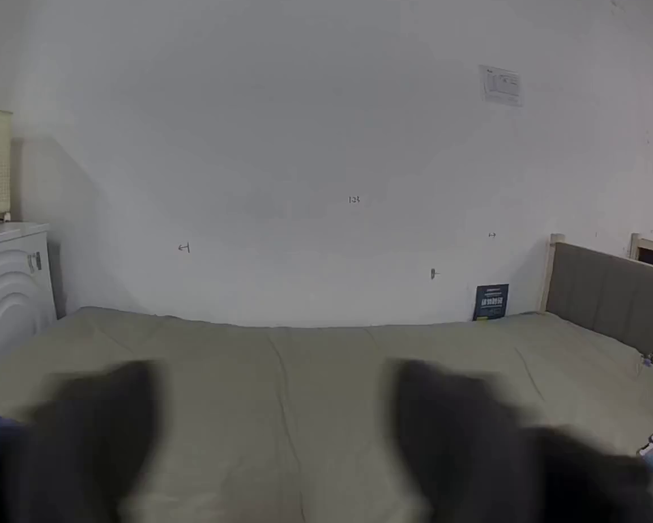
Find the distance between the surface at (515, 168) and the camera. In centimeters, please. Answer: 121.6
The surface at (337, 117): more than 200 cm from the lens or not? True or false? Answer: False
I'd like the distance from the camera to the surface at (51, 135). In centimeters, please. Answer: 97.8
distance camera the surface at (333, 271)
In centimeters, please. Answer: 121.7
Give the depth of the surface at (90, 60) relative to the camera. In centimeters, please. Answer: 92.9
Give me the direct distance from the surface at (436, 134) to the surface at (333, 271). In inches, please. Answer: 26.2
